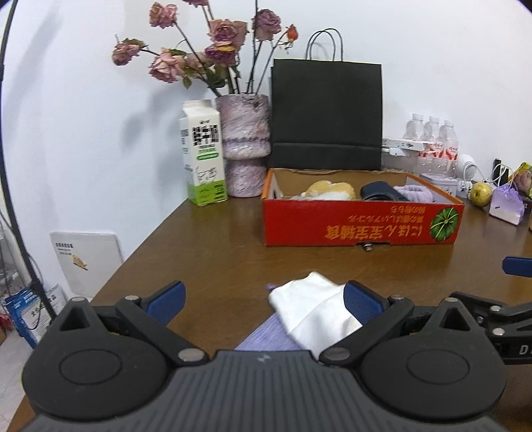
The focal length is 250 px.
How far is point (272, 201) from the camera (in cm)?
32.6
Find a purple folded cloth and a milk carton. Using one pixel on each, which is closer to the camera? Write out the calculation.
Purple folded cloth: at (266, 336), depth ≈ 19.4 cm
Milk carton: at (202, 153), depth ≈ 50.2 cm
Comparison: 19.4 < 50.2
Answer: purple folded cloth
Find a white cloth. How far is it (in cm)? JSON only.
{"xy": [312, 305], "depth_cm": 21.0}
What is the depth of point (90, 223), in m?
0.773
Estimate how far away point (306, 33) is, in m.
0.517
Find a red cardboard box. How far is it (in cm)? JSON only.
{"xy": [359, 226], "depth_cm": 33.0}
